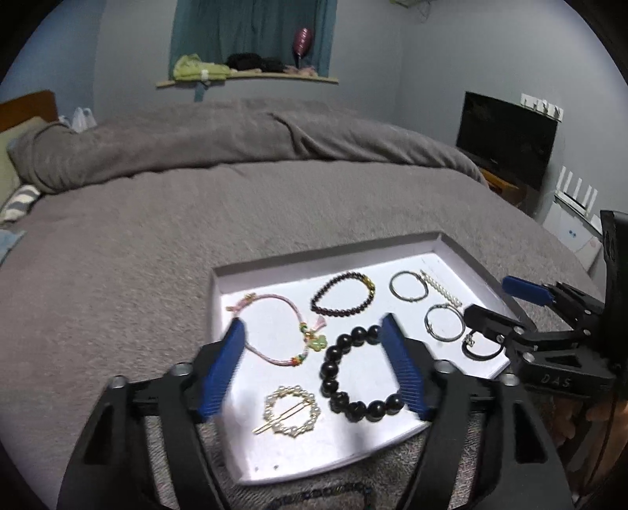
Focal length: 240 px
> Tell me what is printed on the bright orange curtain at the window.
The curtain is teal, not orange.
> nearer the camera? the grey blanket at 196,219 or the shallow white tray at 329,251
The shallow white tray.
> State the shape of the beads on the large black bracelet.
The beads are round.
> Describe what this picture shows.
A gripper with blue-padded fingers is held over a tray of bracelets and hair accessories on a grey bed, with a television and a curtained window behind.
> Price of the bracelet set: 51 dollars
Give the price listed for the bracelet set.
The bracelet set is priced at 51 dollars.
